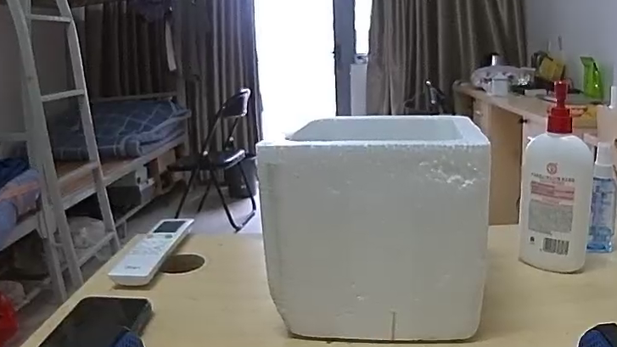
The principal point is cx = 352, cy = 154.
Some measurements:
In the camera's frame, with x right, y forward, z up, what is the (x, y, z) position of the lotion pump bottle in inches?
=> 7.6, 19.7, -0.6
